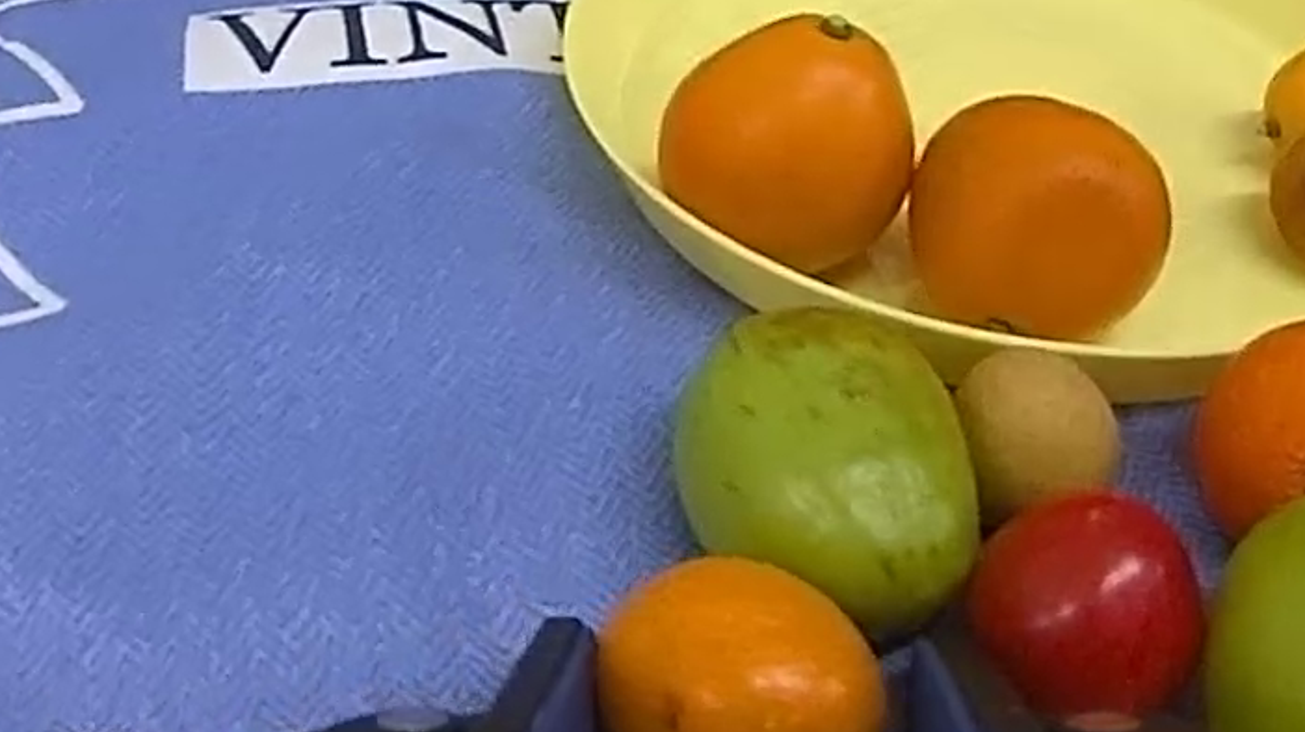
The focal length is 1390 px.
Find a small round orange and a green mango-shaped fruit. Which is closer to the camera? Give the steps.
Small round orange: pixel (738, 690), depth ≈ 14.2 cm
Green mango-shaped fruit: pixel (824, 469), depth ≈ 17.0 cm
Comparison: 14.2 < 17.0
Closer: small round orange
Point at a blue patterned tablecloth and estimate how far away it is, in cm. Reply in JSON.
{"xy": [110, 437], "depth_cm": 19.1}
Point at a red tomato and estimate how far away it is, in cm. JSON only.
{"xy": [1086, 599], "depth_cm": 15.7}
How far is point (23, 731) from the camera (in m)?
0.151
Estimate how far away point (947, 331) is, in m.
0.203
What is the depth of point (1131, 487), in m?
0.201
